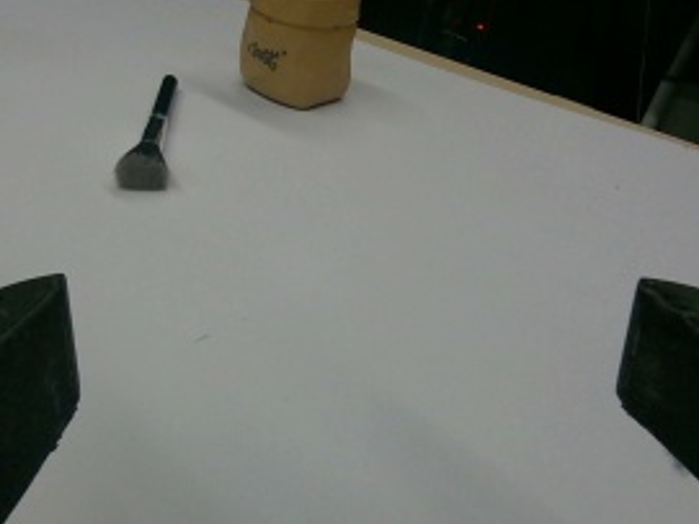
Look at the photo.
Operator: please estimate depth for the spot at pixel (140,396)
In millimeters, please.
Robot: Approximately 185 mm.
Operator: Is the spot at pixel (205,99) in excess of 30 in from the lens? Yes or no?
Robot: no
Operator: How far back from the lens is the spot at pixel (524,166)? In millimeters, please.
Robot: Depth: 373 mm.
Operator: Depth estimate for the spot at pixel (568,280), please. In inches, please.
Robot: Somewhere near 10.9 in.
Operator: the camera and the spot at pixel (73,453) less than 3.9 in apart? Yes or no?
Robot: no
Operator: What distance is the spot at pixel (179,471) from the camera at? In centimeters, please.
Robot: It's 16.6 cm away.
